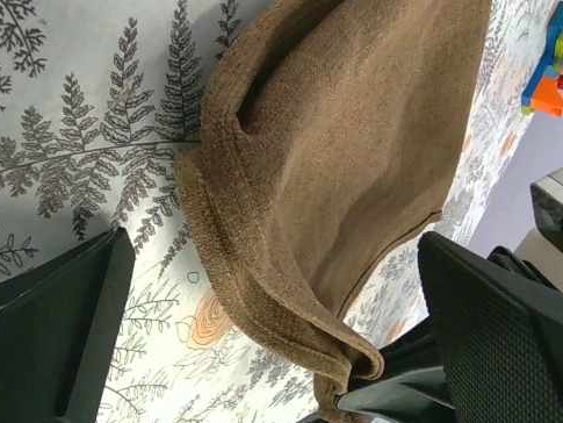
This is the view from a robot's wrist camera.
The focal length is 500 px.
If the floral table cover at (13, 21) were pushed to the left in the image, would it end up nearer the photo's centre?
Answer: No.
If I pad the canvas so the floral table cover at (13, 21) ends up centred, which side needs no padding, right or left?
Answer: Right.
